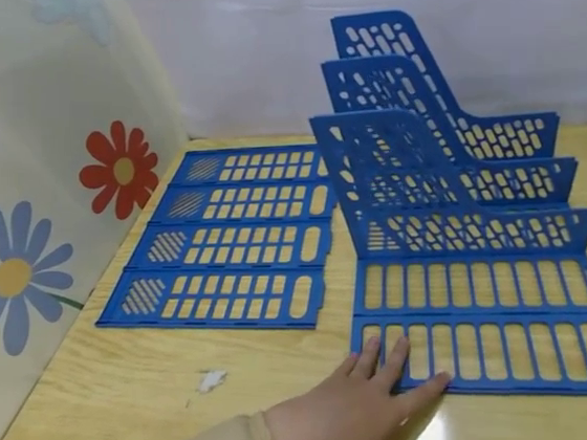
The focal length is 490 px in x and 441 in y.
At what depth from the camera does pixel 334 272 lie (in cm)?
58.7

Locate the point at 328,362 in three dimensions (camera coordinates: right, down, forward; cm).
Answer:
(3.7, 15.7, 51.9)

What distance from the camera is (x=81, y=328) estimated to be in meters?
0.628

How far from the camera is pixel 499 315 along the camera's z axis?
493 mm

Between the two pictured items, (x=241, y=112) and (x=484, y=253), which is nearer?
(x=484, y=253)

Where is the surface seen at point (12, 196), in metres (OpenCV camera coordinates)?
(-0.296, -0.030, 0.563)

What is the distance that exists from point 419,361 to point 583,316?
0.549 feet

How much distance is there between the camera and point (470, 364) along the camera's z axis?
0.472 m

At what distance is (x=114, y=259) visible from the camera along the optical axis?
689 mm

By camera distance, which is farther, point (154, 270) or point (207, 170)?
point (207, 170)

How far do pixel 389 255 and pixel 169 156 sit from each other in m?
0.419

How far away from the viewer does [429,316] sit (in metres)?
0.514

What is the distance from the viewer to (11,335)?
1.855 feet

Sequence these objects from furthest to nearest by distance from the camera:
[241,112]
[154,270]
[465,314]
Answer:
[241,112], [154,270], [465,314]

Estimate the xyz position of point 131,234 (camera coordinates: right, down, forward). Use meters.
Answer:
(-0.219, 0.019, 0.714)

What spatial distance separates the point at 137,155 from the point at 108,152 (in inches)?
2.22

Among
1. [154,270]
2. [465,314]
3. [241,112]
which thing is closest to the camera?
[465,314]

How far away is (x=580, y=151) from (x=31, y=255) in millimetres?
690

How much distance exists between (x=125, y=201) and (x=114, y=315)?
0.606ft

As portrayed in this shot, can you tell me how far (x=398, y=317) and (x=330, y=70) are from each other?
287 millimetres

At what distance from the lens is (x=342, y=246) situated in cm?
60.6

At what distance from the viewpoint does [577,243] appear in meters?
0.502
